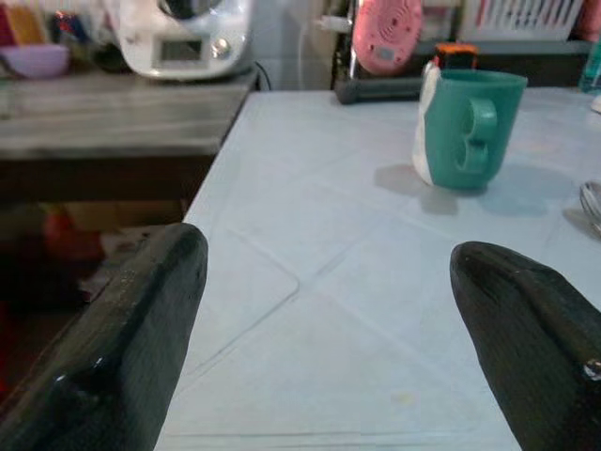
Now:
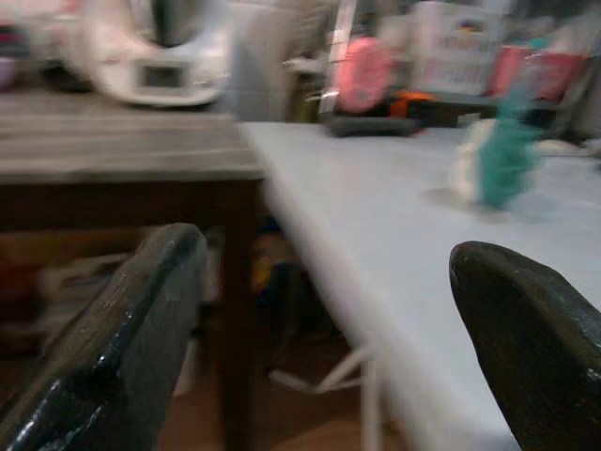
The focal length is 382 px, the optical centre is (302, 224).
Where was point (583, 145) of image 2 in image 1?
out of view
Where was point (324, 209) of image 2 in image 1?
[233, 187]
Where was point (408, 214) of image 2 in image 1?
[330, 195]
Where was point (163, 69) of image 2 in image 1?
[183, 43]
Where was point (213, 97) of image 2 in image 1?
[232, 67]
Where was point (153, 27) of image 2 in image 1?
[173, 0]
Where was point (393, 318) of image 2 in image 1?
hidden
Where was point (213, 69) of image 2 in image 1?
[231, 38]
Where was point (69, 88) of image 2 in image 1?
[115, 69]
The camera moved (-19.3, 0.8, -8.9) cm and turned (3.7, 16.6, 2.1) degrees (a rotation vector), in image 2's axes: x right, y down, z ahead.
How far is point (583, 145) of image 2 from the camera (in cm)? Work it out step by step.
In image 1: out of view, so can't triangulate
Estimated depth ≈ 83.2 cm
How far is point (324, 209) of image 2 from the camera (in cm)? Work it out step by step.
In image 1: (233, 187)
Lens distortion: small
Without the rotation = (233, 187) rotated by (-3.7, -16.6, -2.1) degrees = (108, 214)
Disparity in x = 108 - 324 = -216 px
Pixels from centre = 108 - 302 = -194 px
Depth = (focal length * move right - pixels from centre * move ahead) / disparity = (382 * (-19.3) - (-194) * (-8.9)) / (-216) = (-7372.6 - 1726.6) / (-216) = -9099.2 / (-216) = 42.1 cm
